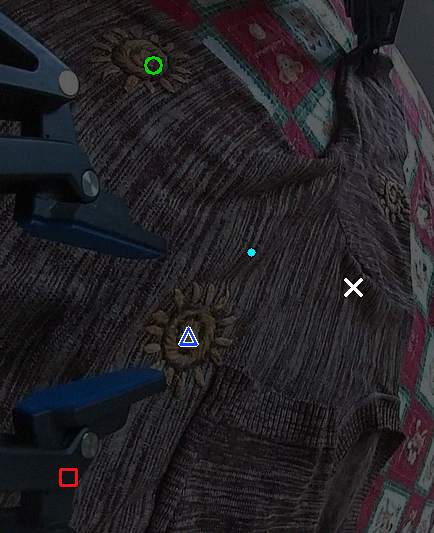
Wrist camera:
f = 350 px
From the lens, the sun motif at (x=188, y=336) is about 0.162 metres away.
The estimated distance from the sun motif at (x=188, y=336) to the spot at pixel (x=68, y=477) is 0.103 metres.
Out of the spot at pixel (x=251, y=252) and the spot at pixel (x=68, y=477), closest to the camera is the spot at pixel (x=68, y=477).
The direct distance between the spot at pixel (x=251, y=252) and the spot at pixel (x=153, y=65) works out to 0.122 metres.
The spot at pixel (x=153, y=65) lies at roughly 0.170 metres from the camera.
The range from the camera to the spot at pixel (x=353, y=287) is 0.257 metres.
